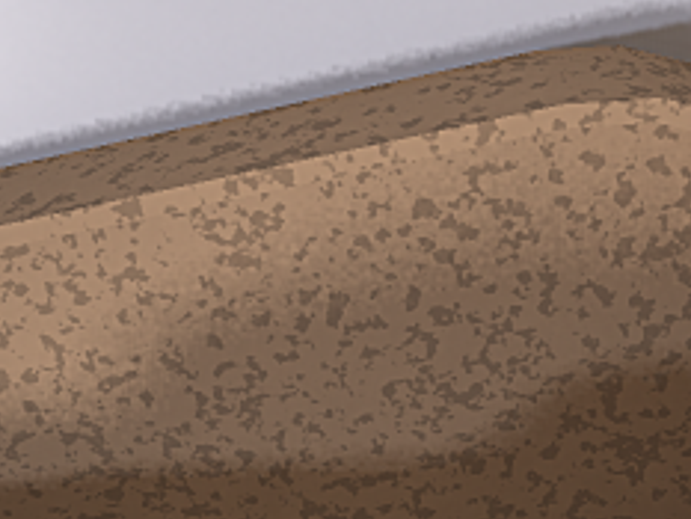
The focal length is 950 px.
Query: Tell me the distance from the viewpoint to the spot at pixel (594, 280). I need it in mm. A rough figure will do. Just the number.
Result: 100
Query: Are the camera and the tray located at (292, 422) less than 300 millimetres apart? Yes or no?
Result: yes
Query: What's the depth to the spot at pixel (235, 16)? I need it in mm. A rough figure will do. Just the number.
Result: 90
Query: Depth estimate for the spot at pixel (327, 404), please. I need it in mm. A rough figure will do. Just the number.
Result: 109
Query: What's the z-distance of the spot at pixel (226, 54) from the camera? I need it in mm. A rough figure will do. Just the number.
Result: 92
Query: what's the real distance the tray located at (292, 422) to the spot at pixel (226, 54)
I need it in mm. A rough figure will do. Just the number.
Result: 43
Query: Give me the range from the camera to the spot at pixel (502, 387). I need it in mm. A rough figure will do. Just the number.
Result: 107
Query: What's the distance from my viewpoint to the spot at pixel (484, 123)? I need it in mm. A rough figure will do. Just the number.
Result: 78
